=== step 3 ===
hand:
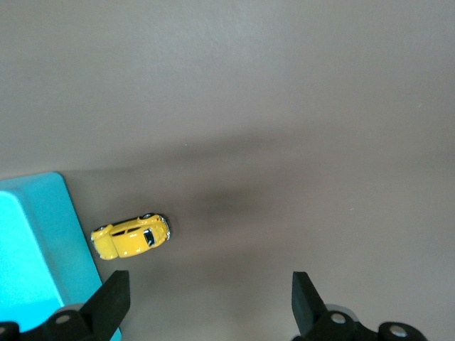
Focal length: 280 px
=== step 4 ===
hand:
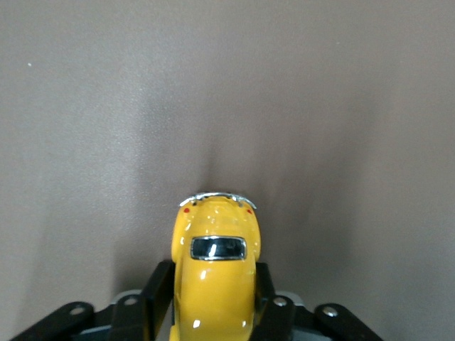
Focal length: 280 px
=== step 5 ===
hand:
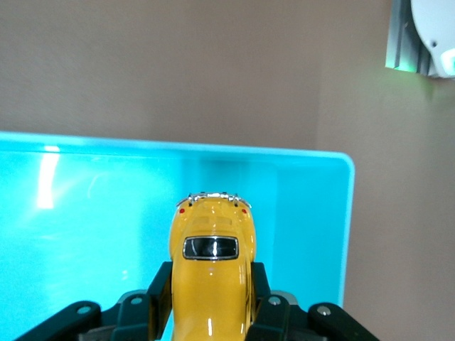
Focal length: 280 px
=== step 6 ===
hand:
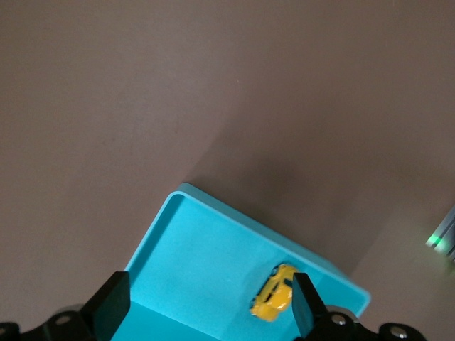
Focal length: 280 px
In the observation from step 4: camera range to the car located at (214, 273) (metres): 0.126
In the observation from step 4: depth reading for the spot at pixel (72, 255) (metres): 0.151
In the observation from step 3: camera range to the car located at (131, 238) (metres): 0.376
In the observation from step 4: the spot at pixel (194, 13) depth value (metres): 0.149
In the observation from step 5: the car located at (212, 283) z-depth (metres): 0.122
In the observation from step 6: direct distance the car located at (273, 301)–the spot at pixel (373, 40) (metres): 0.436
